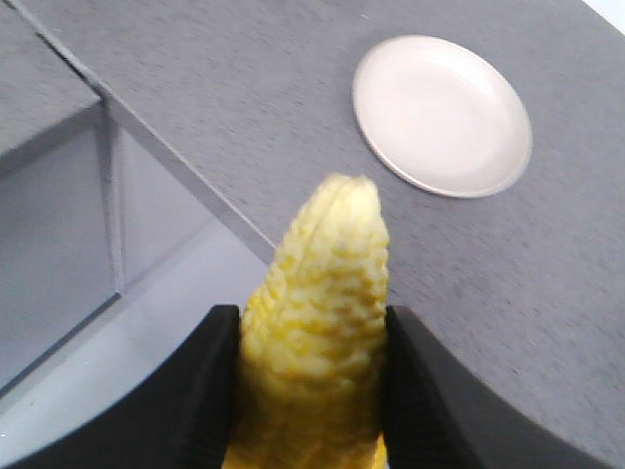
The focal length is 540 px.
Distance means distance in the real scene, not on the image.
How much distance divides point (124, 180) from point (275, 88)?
0.207 m

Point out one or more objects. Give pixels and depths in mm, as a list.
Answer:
- cob (324, 295): 102 mm

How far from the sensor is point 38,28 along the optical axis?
0.488 m

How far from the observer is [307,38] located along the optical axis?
559 millimetres

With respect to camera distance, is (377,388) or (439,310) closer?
(377,388)

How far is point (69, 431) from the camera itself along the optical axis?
1.129 m

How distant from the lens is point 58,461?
63mm

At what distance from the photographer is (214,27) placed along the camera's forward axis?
0.537m

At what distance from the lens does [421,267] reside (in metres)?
0.503

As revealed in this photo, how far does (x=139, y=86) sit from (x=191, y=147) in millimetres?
78

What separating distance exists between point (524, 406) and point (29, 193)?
494 mm

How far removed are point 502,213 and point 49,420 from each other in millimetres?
1027

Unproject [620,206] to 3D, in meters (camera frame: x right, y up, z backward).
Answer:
(0.334, 0.031, -0.591)

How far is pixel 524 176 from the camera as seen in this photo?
57.4 cm

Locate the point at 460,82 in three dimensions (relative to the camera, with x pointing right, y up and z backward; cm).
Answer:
(16.3, 16.8, -59.0)

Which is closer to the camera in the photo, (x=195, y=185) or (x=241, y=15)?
(x=195, y=185)

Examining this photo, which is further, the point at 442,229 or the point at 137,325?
the point at 137,325

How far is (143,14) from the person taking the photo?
1.725 feet
